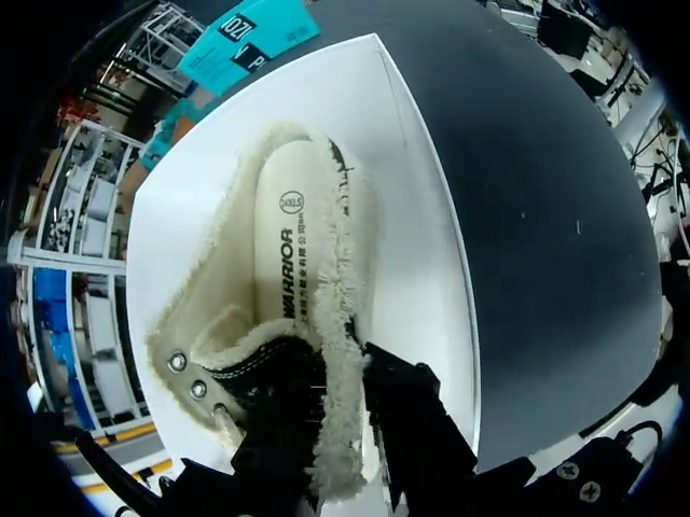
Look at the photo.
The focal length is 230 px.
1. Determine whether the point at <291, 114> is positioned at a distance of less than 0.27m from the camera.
yes
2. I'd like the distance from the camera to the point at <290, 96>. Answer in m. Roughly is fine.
0.12m
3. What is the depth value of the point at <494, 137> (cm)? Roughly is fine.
18cm
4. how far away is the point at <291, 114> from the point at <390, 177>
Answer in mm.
114mm
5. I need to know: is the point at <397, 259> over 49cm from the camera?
no
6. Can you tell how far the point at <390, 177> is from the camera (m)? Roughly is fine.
0.21m
